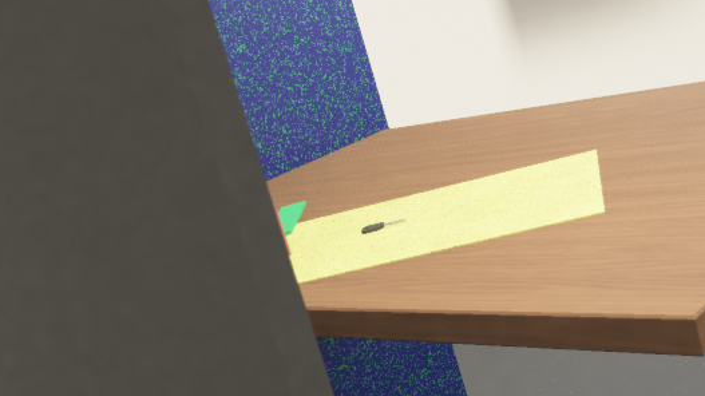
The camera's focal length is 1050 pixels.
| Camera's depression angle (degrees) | 11 degrees |
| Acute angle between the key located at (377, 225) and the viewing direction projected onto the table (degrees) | 78 degrees |
